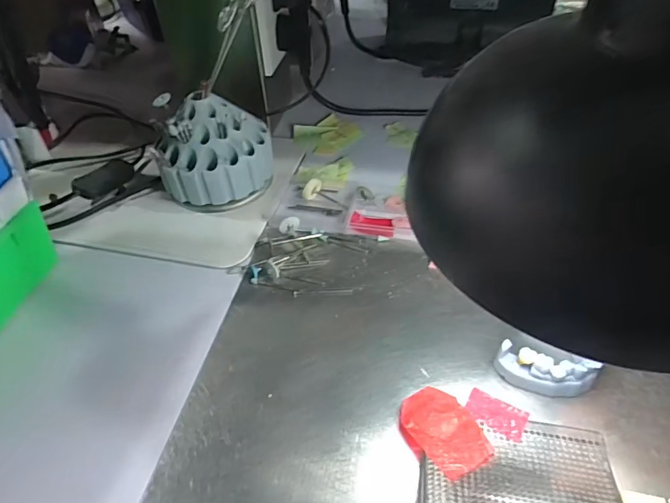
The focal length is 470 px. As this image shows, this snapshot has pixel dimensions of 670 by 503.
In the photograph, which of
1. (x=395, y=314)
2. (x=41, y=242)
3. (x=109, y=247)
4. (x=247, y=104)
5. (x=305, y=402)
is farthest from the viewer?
(x=247, y=104)

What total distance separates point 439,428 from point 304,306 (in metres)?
0.129

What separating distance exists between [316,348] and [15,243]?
233 millimetres

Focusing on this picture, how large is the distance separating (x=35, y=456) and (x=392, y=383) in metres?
0.220

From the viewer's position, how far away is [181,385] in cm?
30.6

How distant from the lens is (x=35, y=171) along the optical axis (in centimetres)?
48.6

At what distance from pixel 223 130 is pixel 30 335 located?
0.704ft

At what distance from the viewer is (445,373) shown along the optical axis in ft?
1.009

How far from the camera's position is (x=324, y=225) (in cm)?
40.9

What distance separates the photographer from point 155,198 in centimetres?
44.8

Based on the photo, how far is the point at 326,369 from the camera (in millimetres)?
310

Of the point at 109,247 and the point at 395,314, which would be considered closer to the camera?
the point at 395,314

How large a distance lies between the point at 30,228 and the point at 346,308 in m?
0.248

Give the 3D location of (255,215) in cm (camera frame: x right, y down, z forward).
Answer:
(-7.2, -3.2, 42.5)

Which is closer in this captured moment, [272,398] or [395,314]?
[272,398]

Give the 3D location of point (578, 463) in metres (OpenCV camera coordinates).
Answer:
(0.132, 0.115, 0.255)

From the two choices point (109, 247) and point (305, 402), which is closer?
point (305, 402)

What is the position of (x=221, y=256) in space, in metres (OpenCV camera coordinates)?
(-0.095, 0.004, 0.393)

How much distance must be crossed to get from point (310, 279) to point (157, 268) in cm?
12.8

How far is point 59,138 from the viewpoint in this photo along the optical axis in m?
0.519

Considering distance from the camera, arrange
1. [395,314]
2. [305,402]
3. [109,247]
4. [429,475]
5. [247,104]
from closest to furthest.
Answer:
[429,475]
[305,402]
[395,314]
[109,247]
[247,104]

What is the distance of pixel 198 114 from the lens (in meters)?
0.398

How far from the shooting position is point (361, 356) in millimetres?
316
